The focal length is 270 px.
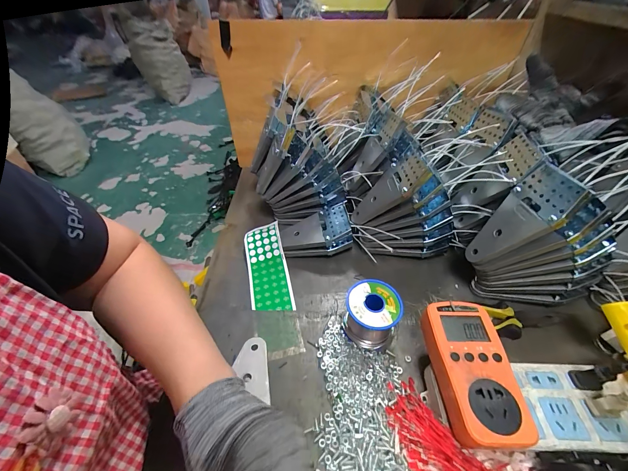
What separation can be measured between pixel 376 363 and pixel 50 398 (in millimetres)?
291

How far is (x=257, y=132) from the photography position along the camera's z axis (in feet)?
2.02

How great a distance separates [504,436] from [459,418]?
0.03 m

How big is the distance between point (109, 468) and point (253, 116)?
1.942 ft

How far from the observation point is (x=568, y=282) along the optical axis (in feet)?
1.14

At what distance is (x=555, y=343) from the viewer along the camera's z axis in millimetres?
350

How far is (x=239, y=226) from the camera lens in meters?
0.52

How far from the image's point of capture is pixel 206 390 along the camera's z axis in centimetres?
21.6

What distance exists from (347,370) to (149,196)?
2261 mm

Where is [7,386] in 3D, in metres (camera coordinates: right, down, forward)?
(-0.178, 0.088, 0.156)

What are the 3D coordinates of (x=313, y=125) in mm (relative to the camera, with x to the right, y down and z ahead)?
(-1, -203, 491)

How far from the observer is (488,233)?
34.5 cm

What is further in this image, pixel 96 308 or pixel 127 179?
pixel 127 179

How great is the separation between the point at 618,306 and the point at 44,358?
0.53 m

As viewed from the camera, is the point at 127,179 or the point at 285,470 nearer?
the point at 285,470

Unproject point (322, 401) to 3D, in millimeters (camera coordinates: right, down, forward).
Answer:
(10, 185, 298)

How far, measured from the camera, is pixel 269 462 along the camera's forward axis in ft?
0.54

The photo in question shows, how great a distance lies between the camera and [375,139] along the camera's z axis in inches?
17.09

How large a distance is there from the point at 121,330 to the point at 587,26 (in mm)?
773

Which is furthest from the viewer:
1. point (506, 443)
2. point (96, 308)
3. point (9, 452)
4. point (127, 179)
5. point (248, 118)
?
point (127, 179)

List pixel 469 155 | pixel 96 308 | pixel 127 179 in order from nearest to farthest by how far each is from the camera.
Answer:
pixel 96 308 < pixel 469 155 < pixel 127 179

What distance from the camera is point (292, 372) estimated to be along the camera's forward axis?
321 mm

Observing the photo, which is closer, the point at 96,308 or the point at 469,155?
the point at 96,308
